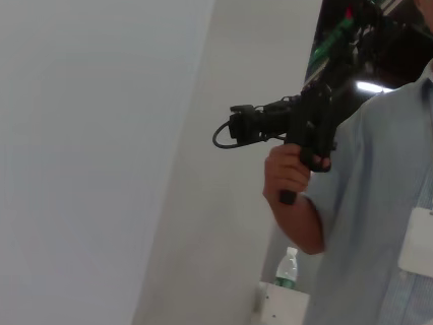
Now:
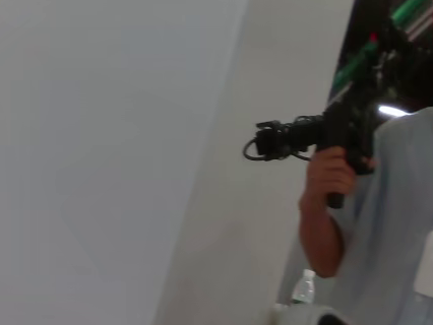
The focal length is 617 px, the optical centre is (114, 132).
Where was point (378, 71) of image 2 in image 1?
[354, 47]
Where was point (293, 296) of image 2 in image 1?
[277, 273]
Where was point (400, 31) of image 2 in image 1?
[375, 7]
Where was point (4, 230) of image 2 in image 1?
out of view
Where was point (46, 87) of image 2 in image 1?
[18, 77]
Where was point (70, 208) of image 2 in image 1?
[49, 200]
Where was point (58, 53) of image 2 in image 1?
[30, 41]
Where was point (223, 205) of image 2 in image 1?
[205, 187]
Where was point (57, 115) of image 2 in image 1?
[31, 105]
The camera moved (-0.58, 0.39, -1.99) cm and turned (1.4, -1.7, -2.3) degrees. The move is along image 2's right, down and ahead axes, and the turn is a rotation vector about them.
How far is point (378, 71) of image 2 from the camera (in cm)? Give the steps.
Same point in image 1: (354, 47)
Lens distortion: small
With the camera's turn undone = (354, 47) rotated by (-1.4, 1.7, 2.3) degrees = (378, 72)
Parallax in y = 72 - 71 = 1 px, too small to triangulate
Estimated depth ≈ 122.0 cm
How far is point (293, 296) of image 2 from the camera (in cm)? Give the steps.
Same point in image 1: (277, 273)
Lens distortion: small
With the camera's turn undone = (277, 273) rotated by (-1.4, 1.7, 2.3) degrees = (292, 297)
Parallax in x = 292 - 293 = -1 px, too small to triangulate
Estimated depth ≈ 192.4 cm
